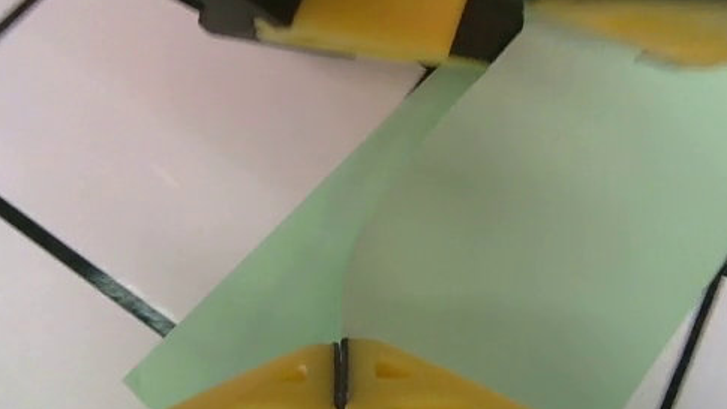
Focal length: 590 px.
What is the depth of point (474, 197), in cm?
15.9
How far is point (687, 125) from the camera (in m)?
0.179
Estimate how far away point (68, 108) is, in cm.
15.1
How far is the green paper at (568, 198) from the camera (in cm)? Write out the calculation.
True size ~ 8.6 cm
Opposite edges: (447, 115), (700, 289)
Size in pixels = sqrt((700 - 447)**2 + (289 - 115)**2) = 307 px
Distance = focal length * true size / size in pixels = 590 * 8.6 / 307 = 16.5 cm
